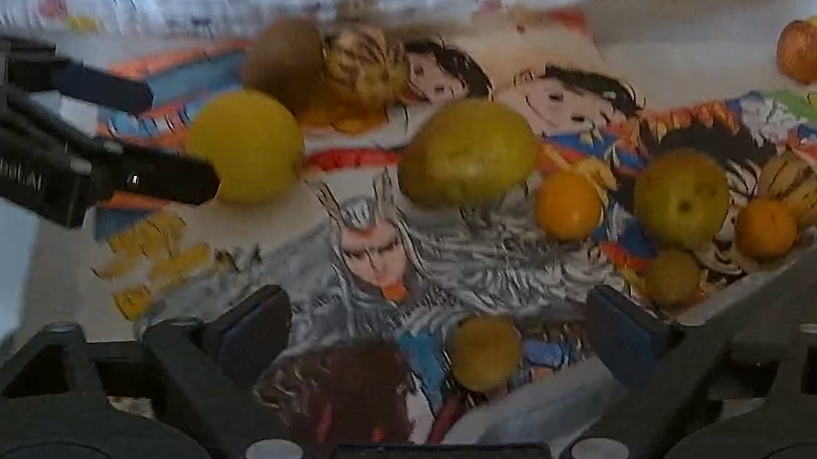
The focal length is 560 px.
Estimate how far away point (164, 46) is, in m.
0.36
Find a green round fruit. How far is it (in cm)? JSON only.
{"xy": [681, 197], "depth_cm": 24.8}
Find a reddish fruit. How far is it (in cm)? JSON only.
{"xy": [808, 49], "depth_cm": 45.5}
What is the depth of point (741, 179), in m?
0.34
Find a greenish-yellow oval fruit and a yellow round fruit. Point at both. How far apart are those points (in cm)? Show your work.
Greenish-yellow oval fruit: pixel (470, 154), depth ≈ 26.0 cm
Yellow round fruit: pixel (244, 145), depth ≈ 24.7 cm
Offset across the image ≈ 10.4 cm
Depth offset = 26.0 − 24.7 = 1.3 cm
Distance = √(offset across the image² + depth offset²) = √(10.4² + 1.3²) = 10.5 cm
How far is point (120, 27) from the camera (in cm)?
32.3
